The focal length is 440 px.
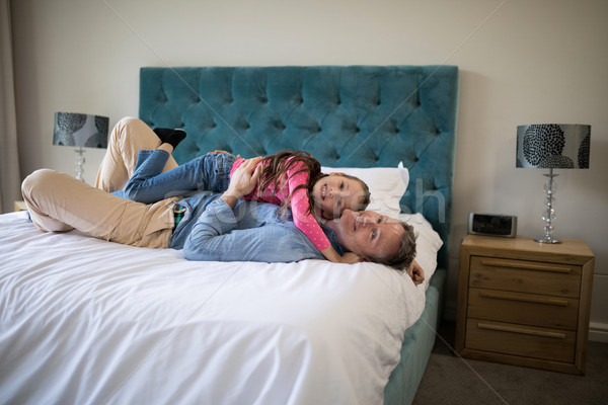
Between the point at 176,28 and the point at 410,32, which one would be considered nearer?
the point at 410,32

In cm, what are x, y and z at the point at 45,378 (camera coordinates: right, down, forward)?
(-56, 38, 95)

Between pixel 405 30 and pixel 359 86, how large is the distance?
1.42 feet

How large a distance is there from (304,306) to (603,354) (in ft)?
6.56

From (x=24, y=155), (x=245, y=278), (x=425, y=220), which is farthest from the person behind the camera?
(x=24, y=155)

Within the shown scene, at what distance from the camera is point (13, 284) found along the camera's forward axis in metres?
1.11

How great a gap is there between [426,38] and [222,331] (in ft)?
7.29

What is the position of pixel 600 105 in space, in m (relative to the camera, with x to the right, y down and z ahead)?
(1.55, -0.51, 2.28)

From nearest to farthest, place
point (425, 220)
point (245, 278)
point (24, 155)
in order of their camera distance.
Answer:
point (245, 278) < point (425, 220) < point (24, 155)

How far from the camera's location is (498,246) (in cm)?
202

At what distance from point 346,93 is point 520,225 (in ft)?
4.07

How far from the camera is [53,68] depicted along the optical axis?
3.29m

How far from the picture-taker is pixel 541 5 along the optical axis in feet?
7.63

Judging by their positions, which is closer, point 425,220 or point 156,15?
point 425,220

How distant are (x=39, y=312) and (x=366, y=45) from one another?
2244 millimetres

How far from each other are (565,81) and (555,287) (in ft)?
3.69

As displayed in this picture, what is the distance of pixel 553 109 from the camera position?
2350 millimetres

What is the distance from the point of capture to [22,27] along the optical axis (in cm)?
331

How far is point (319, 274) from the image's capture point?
3.83 ft

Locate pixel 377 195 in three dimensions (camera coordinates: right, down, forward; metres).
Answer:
(0.37, -0.03, 2.21)

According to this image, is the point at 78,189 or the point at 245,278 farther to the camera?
the point at 78,189

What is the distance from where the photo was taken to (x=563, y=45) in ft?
7.59

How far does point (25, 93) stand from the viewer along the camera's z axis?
337 centimetres
